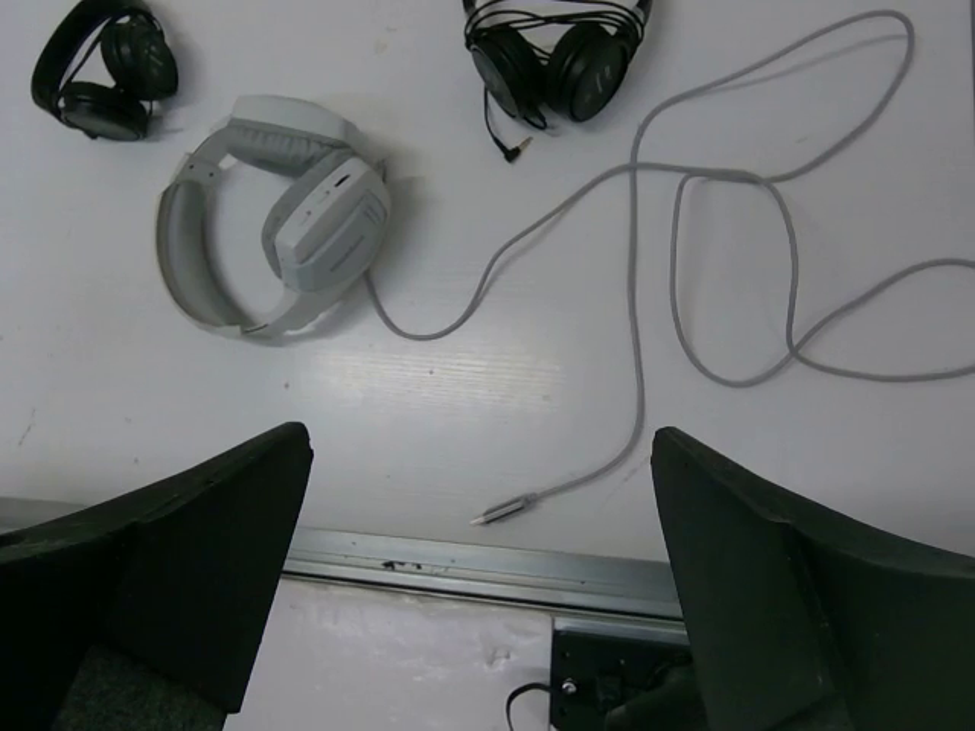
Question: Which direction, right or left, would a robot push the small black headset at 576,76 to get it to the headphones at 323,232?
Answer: left

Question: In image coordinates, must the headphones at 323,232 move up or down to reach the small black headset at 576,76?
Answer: up

